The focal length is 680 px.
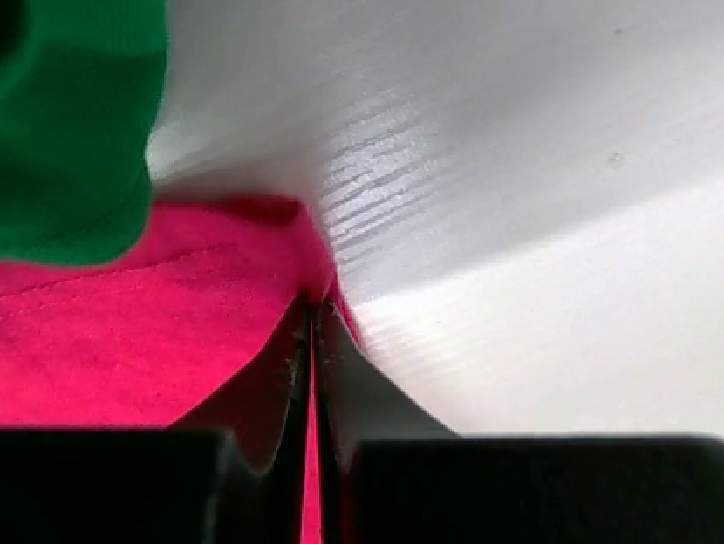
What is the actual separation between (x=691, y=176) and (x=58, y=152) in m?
0.115

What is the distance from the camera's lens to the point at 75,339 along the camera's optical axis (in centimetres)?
14.6

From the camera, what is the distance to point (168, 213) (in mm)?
123

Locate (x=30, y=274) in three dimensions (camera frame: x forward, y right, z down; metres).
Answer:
(0.130, -0.065, 0.001)

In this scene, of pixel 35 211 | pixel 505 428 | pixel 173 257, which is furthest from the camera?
pixel 505 428

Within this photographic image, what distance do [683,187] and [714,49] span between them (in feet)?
0.104

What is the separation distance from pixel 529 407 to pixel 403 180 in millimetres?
100

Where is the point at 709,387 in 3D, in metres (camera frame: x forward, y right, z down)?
(0.205, 0.100, 0.033)

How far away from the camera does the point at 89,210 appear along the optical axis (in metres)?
0.093

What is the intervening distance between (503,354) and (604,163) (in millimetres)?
63

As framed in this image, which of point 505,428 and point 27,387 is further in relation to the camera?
point 505,428

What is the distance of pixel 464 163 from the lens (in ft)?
0.406

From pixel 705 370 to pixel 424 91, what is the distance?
133 mm

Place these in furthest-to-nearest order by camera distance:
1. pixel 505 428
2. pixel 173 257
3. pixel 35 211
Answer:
pixel 505 428 > pixel 173 257 > pixel 35 211

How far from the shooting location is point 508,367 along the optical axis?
181 millimetres

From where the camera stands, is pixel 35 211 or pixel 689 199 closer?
pixel 35 211

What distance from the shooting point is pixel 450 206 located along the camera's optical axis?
13.2 centimetres

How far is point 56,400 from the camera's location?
0.161m

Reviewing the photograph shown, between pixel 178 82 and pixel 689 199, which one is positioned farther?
pixel 689 199

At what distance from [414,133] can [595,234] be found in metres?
0.050

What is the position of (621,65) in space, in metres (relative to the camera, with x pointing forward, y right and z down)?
(0.113, 0.043, -0.034)

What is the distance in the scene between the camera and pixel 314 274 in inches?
5.56

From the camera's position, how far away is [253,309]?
146 mm
